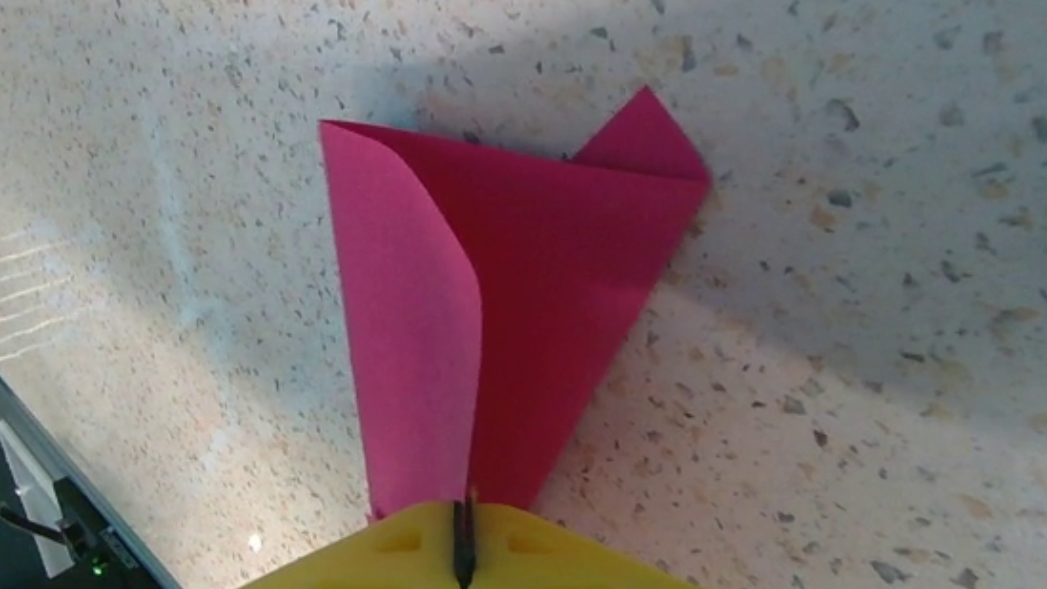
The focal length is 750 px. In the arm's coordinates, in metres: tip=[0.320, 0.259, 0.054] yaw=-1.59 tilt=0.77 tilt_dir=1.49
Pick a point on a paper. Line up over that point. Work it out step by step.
Paper: pixel (502, 269)
Where the gripper would land: (663, 391)
Error right in the picture ~ -0.019 m
Error up in the picture ~ 0.022 m
Picture right, in the arm's axes = (cos(yaw), sin(yaw)) = (cos(-1.59), sin(-1.59)) = (-0.019, -1.000)
Picture up, in the arm's axes = (-sin(yaw), cos(yaw)) = (1.000, -0.019)
Move = error right * picture right + error up * picture up = -0.019 * (-0.019, -1.000) + 0.022 * (1.000, -0.019) = (0.022, 0.019) m
Goal = tip + move = (0.320, 0.259) + (0.022, 0.019) = (0.342, 0.278) m
Distance to move = sqrt(0.022**2 + 0.019**2) = 0.029 m
Lined up before moving (within 0.02 m)? 0.029 >= 0.02, so no
